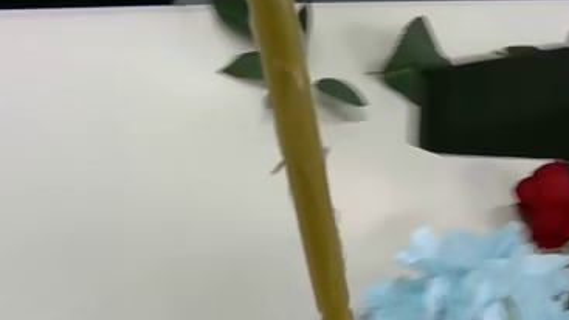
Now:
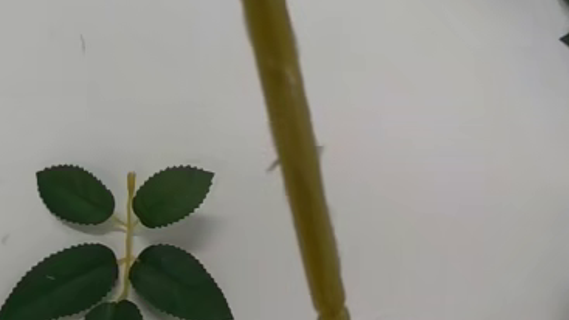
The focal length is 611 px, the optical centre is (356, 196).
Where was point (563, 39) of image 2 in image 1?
[223, 70]
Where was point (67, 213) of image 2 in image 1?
out of view
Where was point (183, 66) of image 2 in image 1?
out of view
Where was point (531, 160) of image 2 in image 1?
[178, 226]
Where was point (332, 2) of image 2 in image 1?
out of view
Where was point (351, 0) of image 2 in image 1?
out of view
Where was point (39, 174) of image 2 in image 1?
out of view
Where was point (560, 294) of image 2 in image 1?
out of view
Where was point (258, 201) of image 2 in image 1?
out of view
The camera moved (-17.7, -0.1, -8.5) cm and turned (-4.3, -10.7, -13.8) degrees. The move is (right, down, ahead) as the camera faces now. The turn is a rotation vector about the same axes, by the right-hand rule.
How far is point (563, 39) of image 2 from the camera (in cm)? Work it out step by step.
In image 1: (223, 70)
Lens distortion: small
Corrected for the turn = (223, 70) rotated by (4.3, 10.7, 13.8) degrees = (376, 10)
Shift in x = 376 - 563 = -187 px
Pixels from centre = 376 - 356 = 20 px
Depth = (focal length * move right - pixels from centre * move ahead) / shift = (611 * (-17.7) - 20 * (-8.5)) / (-187) = (-10814.7 - (-170)) / (-187) = -10644.7 / (-187) = 56.9 cm
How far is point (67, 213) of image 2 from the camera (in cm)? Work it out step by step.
In image 1: out of view, so can't triangulate
Estimated depth ~ 31.9 cm
